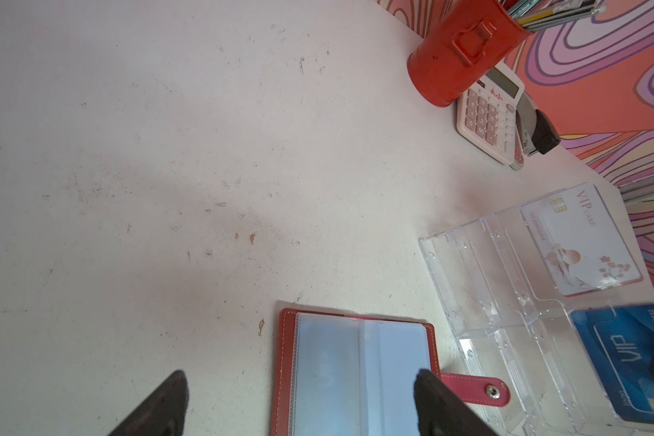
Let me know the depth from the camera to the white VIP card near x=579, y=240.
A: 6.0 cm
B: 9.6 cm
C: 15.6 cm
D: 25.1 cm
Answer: D
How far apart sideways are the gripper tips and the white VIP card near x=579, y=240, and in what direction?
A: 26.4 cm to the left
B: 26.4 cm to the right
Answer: B
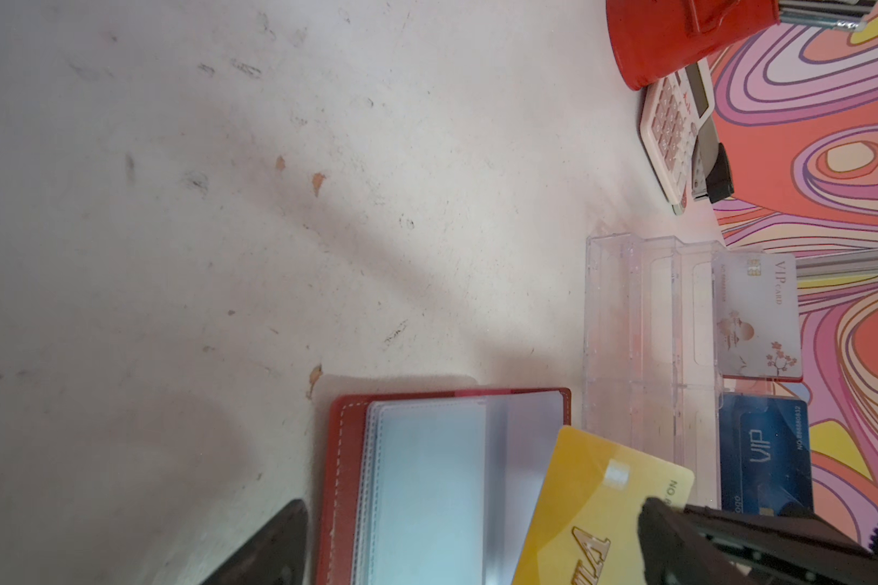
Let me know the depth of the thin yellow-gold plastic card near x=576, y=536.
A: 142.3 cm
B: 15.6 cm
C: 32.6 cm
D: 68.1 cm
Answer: B
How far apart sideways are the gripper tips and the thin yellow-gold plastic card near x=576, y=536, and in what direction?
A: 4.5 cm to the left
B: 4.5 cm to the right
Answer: B
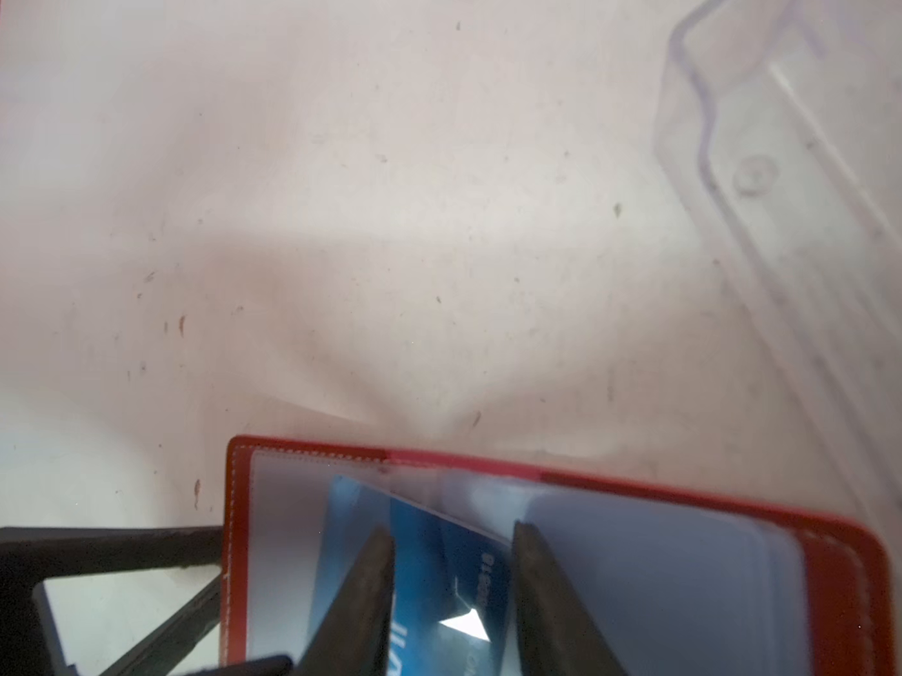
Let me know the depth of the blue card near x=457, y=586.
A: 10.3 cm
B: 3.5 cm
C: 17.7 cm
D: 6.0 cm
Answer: A
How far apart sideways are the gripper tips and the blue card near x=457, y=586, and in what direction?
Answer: 0.4 cm to the right
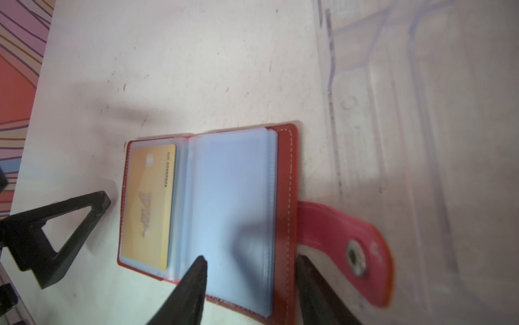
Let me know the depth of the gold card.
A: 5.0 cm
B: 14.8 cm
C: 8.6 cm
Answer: B
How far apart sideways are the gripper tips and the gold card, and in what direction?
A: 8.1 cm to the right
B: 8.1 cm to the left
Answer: B
